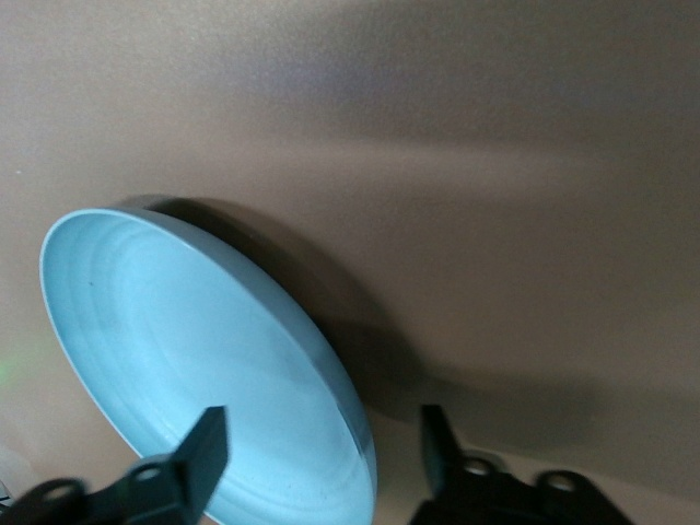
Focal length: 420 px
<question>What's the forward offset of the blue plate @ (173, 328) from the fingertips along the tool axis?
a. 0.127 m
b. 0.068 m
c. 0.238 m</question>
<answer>b</answer>
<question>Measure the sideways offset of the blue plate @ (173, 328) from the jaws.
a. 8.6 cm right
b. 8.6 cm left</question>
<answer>b</answer>
